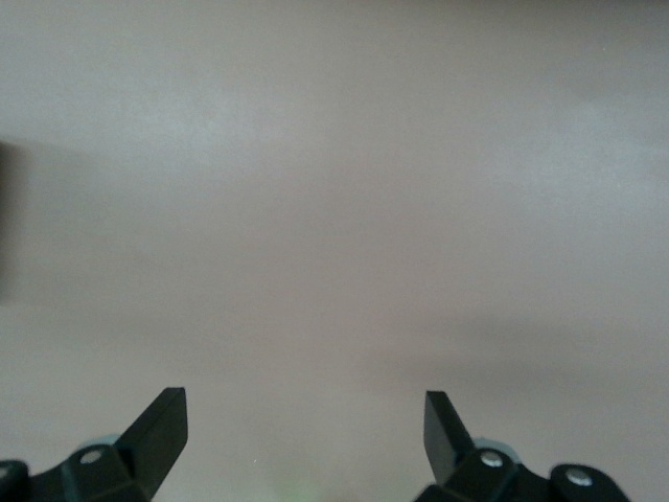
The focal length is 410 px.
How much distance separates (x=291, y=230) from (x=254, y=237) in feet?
0.187

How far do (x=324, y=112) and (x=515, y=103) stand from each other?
0.276 metres

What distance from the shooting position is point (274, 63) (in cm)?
57.9

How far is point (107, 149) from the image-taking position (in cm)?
60.2

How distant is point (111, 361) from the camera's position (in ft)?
2.131

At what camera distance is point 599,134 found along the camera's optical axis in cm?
58.1

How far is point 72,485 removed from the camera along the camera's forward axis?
0.319 ft

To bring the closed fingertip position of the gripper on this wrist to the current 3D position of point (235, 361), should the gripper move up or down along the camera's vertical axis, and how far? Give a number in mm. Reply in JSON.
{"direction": "down", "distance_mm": 114}

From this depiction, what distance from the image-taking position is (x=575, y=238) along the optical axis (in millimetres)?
603

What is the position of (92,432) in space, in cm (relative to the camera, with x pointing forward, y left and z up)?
(66.8, 40.8, -30.0)

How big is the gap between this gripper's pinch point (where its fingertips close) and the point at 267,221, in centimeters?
47.0

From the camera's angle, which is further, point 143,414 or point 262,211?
point 262,211

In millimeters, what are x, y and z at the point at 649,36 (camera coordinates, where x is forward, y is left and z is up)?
(562, -436, 302)

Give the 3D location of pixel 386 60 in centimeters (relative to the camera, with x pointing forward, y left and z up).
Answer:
(57.5, -7.0, 27.5)

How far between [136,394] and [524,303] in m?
0.636

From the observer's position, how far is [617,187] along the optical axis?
23.27 inches

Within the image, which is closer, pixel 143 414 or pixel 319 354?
pixel 143 414

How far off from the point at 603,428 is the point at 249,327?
589 millimetres

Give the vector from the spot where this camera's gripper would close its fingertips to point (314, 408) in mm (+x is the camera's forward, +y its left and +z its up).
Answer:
(488, 26, -192)

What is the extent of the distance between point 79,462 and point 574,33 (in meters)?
0.709

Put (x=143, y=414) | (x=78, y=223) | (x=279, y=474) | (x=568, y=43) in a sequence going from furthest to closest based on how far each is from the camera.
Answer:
(x=279, y=474) → (x=78, y=223) → (x=568, y=43) → (x=143, y=414)

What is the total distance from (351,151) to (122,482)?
0.540 meters

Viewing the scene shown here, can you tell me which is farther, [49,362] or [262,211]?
[49,362]

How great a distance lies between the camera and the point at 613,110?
1.890 feet

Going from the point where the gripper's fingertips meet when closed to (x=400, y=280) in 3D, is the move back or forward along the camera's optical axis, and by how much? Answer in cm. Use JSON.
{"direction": "forward", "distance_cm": 45.5}

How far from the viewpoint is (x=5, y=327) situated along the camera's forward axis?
0.646 meters

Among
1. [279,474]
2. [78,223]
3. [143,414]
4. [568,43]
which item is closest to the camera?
[143,414]
